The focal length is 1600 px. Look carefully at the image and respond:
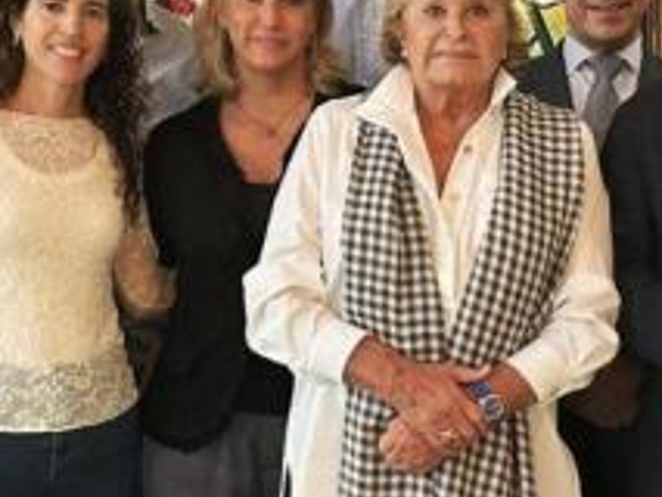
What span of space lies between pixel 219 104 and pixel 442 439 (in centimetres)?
69

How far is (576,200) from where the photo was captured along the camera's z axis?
2215 millimetres

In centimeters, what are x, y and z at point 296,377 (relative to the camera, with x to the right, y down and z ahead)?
(-5, 18, 228)

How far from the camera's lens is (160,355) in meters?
2.43

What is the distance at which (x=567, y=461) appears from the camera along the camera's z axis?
7.42 ft

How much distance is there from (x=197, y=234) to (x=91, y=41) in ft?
1.06

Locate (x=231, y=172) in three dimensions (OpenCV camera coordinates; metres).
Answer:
(-0.15, -0.11, 2.41)

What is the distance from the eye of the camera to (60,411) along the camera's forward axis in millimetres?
2312

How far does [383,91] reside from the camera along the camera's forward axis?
2.25 meters

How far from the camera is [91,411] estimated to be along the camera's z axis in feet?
7.66

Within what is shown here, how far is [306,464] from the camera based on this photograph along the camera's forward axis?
222 centimetres

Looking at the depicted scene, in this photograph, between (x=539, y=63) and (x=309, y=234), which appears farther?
(x=539, y=63)

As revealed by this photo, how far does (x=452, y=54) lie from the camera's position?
7.18 ft

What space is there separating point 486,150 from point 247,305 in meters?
0.40

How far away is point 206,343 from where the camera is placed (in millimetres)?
2386

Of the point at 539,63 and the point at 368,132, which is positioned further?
the point at 539,63

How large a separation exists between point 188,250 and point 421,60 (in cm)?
46

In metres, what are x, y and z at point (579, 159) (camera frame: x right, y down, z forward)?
(0.35, -0.12, 2.23)

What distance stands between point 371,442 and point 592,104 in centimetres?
85

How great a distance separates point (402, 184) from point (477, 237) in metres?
0.12

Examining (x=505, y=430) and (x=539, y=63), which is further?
(x=539, y=63)
